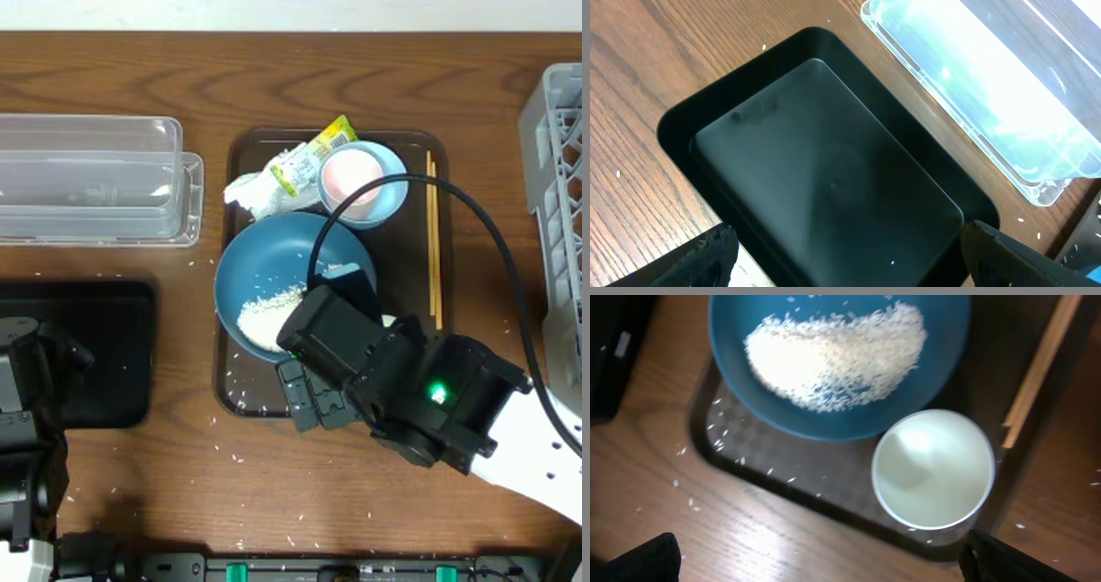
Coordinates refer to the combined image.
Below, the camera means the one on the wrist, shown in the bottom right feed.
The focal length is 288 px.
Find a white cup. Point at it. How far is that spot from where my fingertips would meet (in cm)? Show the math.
Where the fingertips would meet: pixel (814, 557), depth ≈ 9.5 cm
White cup: pixel (934, 467), depth ≈ 25.6 cm
Ahead = object depth - fingertip depth = 25.6 - 9.5 = 16.1 cm
Right of the fingertips ≈ 10.7 cm
Down from the fingertips ≈ -2.1 cm
Straight-line distance = √(ahead² + right² + down²) = √(16.1² + 10.7² + (-2.1)²) = 19.4 cm
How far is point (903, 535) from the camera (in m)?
0.268
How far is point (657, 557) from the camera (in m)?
0.081
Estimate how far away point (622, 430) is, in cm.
28.9
